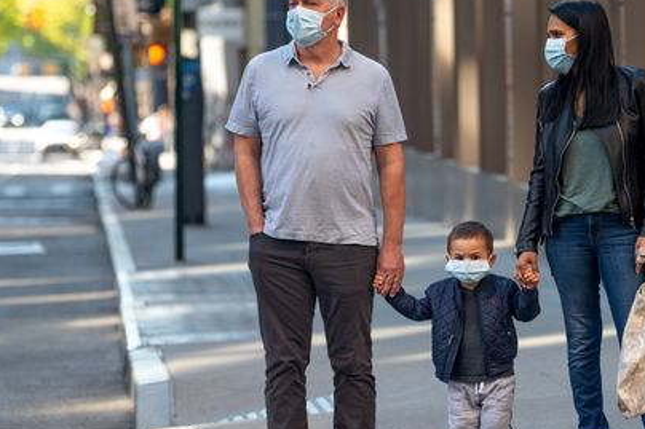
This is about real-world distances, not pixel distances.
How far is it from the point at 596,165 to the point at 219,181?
41950 mm

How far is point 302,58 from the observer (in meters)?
8.73

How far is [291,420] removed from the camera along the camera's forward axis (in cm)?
899

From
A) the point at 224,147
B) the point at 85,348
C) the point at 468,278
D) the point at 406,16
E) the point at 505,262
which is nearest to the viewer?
the point at 468,278

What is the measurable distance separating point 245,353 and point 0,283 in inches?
395

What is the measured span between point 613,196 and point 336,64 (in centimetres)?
113

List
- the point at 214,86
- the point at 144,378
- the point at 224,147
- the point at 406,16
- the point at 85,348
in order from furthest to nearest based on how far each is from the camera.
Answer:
the point at 214,86, the point at 224,147, the point at 406,16, the point at 85,348, the point at 144,378

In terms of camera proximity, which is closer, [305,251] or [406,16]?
[305,251]

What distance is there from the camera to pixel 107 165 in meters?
61.0

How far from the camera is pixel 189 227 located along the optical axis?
3144 centimetres

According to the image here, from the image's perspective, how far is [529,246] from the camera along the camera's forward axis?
8.88 metres

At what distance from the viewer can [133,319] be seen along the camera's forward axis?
705 inches

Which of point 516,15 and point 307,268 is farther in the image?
point 516,15

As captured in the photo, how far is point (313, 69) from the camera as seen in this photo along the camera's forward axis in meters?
8.71

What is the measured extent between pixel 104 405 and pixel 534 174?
6323mm

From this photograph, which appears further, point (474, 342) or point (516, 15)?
point (516, 15)

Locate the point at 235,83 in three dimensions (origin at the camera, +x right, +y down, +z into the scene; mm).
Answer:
(-2499, -3760, 68961)

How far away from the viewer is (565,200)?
8.90m

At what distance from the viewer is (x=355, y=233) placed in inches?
345

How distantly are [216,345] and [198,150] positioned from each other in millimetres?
16325

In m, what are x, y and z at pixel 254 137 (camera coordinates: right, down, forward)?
(-0.25, -0.28, 8.84)

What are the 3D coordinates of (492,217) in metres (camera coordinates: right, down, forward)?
(1.81, 0.03, 25.47)

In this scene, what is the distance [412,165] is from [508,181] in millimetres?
8064
